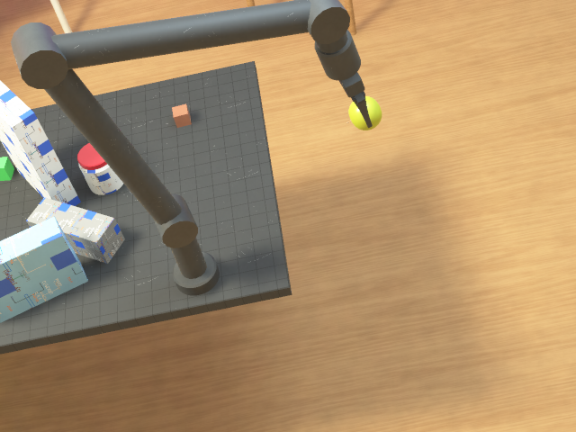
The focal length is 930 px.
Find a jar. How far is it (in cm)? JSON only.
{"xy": [97, 172], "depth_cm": 205.0}
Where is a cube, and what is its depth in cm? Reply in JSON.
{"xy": [181, 115], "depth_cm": 219.1}
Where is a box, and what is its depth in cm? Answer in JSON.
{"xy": [32, 149], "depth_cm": 194.5}
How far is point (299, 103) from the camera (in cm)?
317.9
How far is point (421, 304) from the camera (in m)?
2.57
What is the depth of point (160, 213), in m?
1.71
